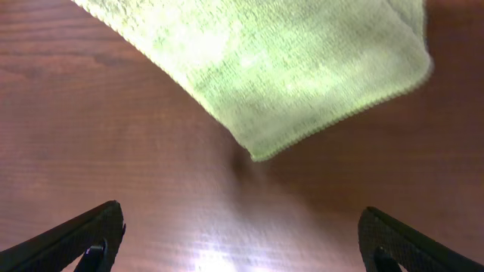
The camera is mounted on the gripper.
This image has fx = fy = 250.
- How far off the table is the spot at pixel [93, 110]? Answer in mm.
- 0 mm
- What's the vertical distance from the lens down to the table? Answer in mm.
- 148 mm
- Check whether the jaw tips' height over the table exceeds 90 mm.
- no
